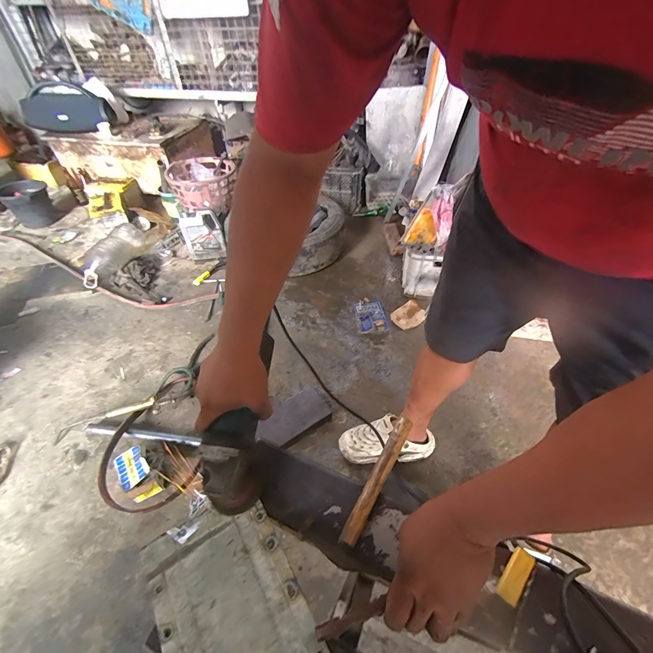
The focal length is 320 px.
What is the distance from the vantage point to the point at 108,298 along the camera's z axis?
58.21 inches

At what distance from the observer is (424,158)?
1.940 metres

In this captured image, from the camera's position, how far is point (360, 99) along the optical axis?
0.288 metres

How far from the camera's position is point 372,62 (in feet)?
0.851

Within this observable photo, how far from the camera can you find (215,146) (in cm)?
227.5

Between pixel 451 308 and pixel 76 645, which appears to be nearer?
pixel 451 308

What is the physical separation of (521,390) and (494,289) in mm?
795

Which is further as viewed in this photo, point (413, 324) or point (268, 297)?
point (413, 324)

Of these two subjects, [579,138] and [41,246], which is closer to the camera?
[579,138]

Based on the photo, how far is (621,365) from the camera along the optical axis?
1.547 ft

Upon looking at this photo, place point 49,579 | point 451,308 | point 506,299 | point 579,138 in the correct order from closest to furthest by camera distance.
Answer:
1. point 579,138
2. point 506,299
3. point 451,308
4. point 49,579

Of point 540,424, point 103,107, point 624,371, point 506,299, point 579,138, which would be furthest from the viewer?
point 103,107

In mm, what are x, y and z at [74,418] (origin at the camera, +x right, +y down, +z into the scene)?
(-860, 314, 1079)

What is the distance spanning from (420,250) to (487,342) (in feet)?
2.449

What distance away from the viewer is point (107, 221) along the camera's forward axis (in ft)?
5.615

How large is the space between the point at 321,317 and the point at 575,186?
46.41 inches

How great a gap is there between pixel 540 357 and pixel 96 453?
5.359 feet

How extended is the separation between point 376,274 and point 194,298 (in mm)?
910

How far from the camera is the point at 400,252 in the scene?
67.79 inches

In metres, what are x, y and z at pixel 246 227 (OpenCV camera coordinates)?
(-0.096, -0.119, 0.379)

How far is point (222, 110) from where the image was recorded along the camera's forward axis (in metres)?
2.299

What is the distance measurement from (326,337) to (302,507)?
0.920 meters

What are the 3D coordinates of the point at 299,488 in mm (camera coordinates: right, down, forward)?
(-42, 248, 483)
